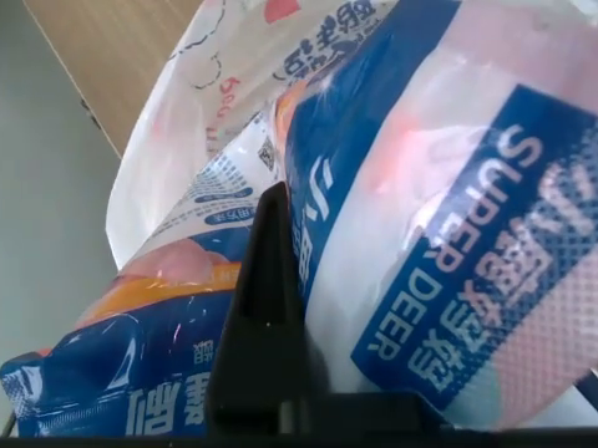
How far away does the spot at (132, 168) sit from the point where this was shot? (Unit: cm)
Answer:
25.4
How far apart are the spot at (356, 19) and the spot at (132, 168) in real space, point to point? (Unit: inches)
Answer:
8.4
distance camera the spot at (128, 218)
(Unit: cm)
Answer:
25.2
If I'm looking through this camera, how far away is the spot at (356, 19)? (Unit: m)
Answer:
0.328
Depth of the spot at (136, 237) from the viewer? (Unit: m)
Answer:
0.250
